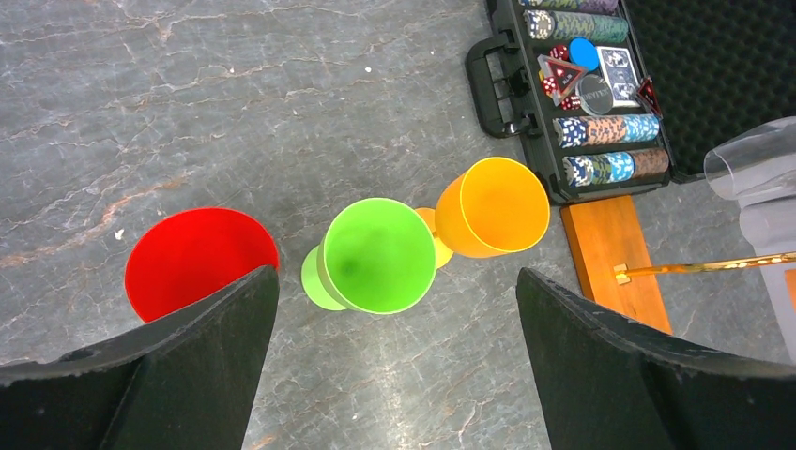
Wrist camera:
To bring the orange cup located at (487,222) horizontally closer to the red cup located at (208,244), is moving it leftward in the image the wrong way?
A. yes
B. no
B. no
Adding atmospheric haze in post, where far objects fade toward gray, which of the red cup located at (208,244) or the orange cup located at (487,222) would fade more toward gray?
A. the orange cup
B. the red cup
A. the orange cup
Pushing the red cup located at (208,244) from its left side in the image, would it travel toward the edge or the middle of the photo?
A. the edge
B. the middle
B. the middle
